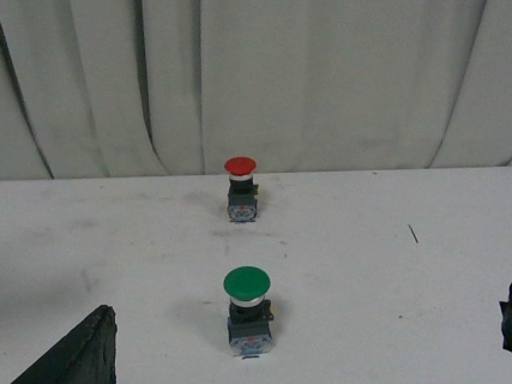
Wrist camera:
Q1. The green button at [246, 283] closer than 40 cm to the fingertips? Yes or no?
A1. Yes.

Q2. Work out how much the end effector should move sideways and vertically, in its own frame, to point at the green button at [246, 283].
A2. 1.5 cm left / 18.6 cm down.

